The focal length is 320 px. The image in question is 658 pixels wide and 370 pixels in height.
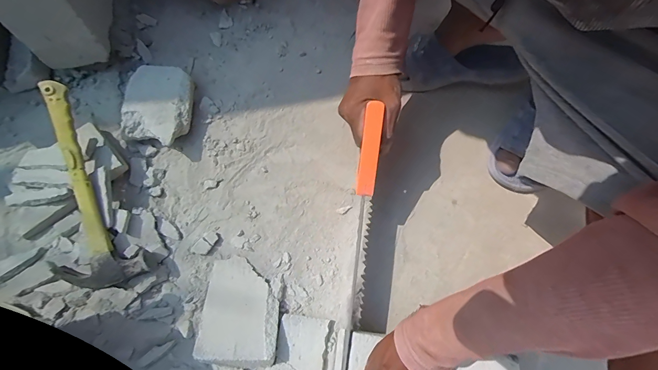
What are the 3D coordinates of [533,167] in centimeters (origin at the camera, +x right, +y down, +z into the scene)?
(23.4, -2.0, 36.7)

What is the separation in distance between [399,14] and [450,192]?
290 mm

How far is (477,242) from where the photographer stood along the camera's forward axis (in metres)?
0.499

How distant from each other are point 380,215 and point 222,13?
0.496 metres

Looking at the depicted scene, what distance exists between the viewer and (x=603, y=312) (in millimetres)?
195

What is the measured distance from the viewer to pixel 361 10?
40.4cm

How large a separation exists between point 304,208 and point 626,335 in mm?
390

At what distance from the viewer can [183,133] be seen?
0.517m

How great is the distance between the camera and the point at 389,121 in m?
0.401

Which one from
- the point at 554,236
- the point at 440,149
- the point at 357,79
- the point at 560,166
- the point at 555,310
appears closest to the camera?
the point at 555,310

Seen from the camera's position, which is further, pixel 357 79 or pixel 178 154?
pixel 178 154

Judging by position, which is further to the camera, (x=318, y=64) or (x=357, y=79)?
(x=318, y=64)

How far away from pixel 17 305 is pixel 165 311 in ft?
0.591

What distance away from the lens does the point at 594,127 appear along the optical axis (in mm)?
304

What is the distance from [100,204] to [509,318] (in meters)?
0.487

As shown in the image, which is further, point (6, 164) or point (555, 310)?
point (6, 164)

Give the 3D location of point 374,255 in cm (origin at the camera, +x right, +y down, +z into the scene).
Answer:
(7.0, 10.9, 49.4)

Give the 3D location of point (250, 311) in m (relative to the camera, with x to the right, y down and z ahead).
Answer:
(-0.105, 0.168, 0.428)

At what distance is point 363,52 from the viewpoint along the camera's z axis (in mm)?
402

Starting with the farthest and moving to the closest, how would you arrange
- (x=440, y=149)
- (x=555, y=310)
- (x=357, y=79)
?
(x=440, y=149), (x=357, y=79), (x=555, y=310)

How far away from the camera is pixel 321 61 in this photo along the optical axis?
60.8 centimetres

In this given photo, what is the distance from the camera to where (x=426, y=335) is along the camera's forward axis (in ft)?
0.985

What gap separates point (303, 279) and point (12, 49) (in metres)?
0.616
